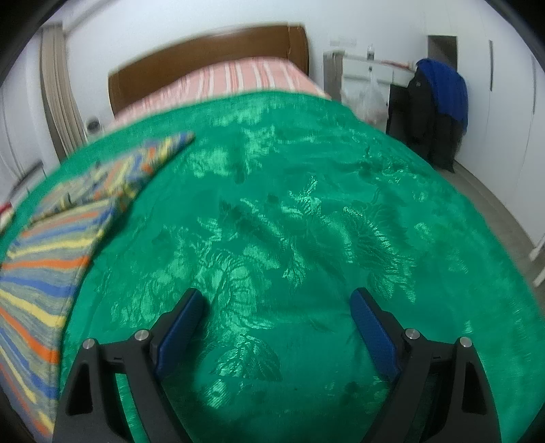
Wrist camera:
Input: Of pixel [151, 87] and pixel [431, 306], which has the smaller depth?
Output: pixel [431, 306]
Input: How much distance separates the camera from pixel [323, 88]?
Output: around 57.9 in
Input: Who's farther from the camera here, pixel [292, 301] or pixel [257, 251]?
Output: pixel [257, 251]
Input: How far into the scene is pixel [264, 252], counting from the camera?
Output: around 4.9 in
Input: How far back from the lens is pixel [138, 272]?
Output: around 4.6 in
